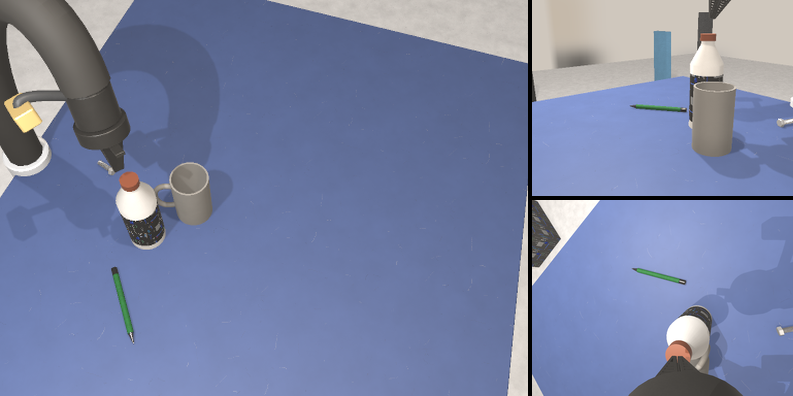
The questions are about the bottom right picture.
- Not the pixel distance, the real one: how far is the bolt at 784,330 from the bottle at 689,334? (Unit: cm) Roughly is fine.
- 21 centimeters.
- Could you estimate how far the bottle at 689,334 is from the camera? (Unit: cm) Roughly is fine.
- 20 centimeters.
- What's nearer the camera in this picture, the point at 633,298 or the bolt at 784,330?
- The bolt at 784,330.
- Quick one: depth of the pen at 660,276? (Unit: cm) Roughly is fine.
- 36 centimeters.
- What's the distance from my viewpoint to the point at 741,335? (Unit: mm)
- 325 millimeters.
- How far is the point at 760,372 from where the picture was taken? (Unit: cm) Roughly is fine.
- 32 centimeters.
